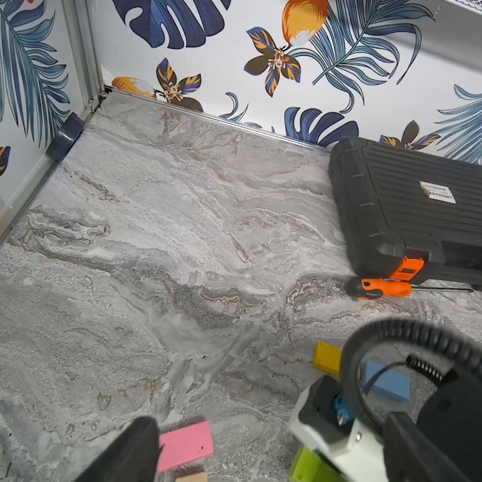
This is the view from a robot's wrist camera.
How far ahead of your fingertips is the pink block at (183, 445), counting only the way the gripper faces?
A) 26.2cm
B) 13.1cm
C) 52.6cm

B) 13.1cm

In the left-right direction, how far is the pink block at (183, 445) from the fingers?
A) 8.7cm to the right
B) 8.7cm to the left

B) 8.7cm to the left

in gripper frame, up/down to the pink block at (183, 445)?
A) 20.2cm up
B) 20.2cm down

B) 20.2cm down

